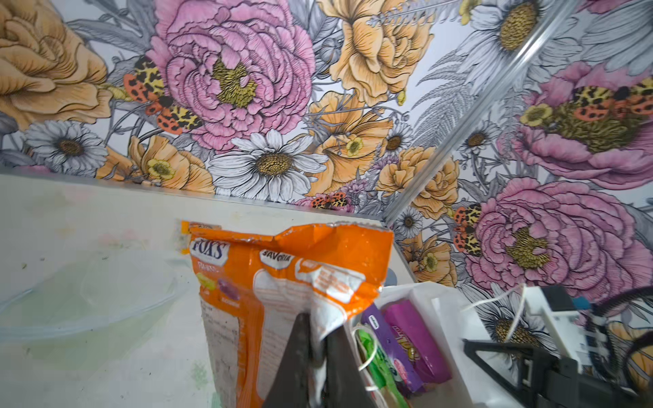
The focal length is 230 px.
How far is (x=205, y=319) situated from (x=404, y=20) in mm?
658

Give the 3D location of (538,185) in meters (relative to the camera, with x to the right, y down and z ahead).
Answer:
(0.584, -0.028, 0.607)

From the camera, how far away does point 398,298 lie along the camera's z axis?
16.73 inches

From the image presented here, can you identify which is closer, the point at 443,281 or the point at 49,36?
the point at 49,36

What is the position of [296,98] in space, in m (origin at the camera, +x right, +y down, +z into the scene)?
(-0.055, -0.230, 0.575)

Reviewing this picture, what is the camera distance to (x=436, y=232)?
33.01 inches

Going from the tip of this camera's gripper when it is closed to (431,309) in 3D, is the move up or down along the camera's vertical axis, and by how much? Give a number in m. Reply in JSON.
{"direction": "down", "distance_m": 0.125}

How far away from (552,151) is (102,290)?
3.396ft

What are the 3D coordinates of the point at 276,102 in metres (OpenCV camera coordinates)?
(-0.103, -0.218, 0.566)

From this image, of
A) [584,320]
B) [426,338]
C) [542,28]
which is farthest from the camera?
[542,28]

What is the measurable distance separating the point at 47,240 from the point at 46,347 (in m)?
0.187

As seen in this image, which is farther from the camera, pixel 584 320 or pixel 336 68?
pixel 336 68

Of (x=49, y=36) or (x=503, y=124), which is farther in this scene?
(x=503, y=124)

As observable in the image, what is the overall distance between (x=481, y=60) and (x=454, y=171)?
1.046 ft

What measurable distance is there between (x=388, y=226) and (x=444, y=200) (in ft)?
0.879

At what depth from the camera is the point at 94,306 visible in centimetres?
38.3

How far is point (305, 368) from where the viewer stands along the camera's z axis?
0.068 meters

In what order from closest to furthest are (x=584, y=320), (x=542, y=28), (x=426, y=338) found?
(x=584, y=320) < (x=426, y=338) < (x=542, y=28)

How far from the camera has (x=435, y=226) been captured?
841 mm

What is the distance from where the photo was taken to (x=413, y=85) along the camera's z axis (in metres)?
0.645

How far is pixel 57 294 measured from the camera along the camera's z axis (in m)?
0.373

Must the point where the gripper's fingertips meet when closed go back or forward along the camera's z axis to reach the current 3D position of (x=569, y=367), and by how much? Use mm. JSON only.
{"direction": "forward", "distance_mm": 153}

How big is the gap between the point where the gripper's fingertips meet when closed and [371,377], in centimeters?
31.0

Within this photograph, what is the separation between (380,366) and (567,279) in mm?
540

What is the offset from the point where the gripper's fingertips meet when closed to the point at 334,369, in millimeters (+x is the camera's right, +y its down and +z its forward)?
(6, -3, -26)

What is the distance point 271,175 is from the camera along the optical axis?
706 millimetres

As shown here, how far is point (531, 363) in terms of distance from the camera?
277 mm
